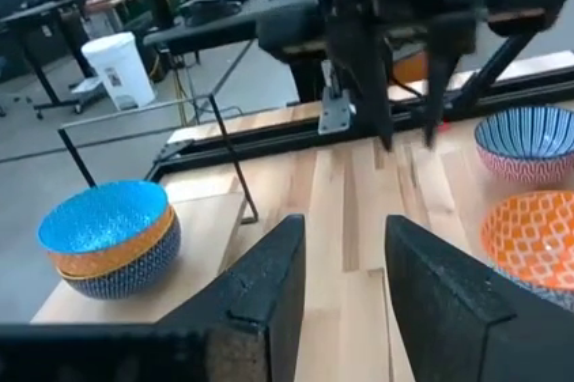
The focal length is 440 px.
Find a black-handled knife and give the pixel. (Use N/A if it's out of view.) N/A
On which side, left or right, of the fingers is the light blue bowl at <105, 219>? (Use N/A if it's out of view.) Left.
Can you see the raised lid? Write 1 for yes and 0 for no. 0
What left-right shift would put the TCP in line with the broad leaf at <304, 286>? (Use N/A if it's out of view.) N/A
